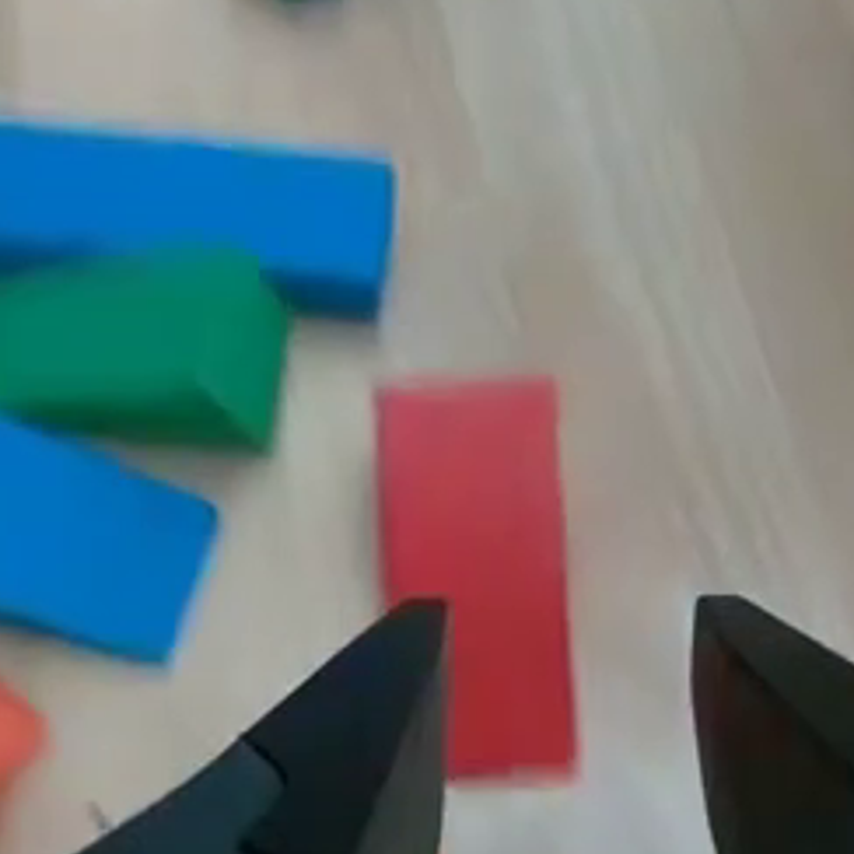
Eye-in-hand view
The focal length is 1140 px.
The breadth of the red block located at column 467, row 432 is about 0.028 metres.
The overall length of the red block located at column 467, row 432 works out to 0.061 metres.
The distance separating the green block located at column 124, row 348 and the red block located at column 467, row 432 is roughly 0.062 metres.
